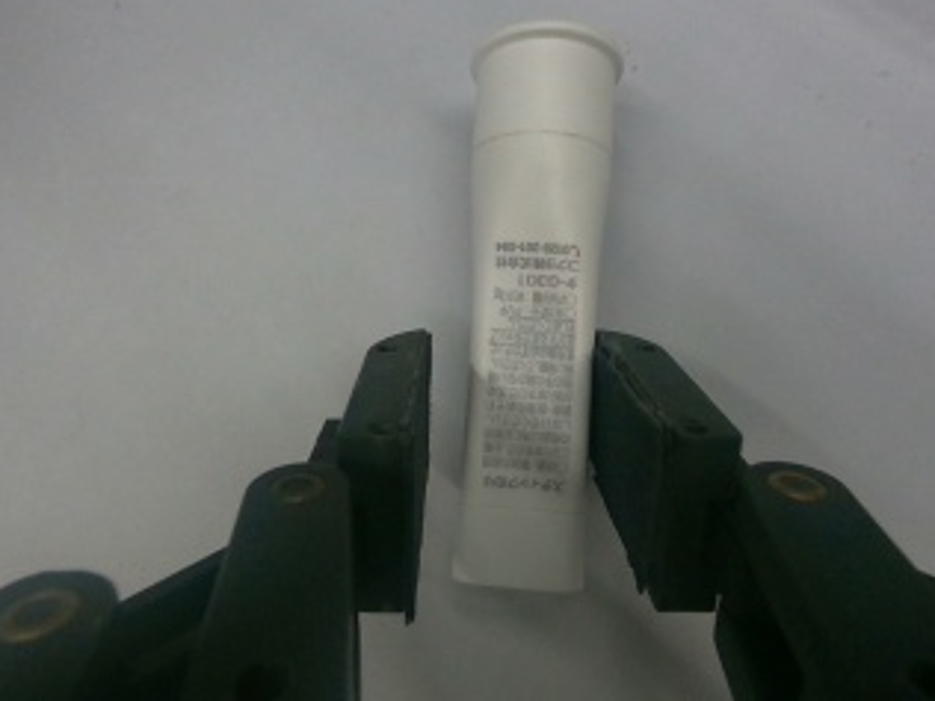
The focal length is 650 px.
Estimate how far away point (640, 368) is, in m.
0.083
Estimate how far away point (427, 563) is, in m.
0.117
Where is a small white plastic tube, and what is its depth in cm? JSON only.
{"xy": [548, 63], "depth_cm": 10.2}
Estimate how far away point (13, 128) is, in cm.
14.0
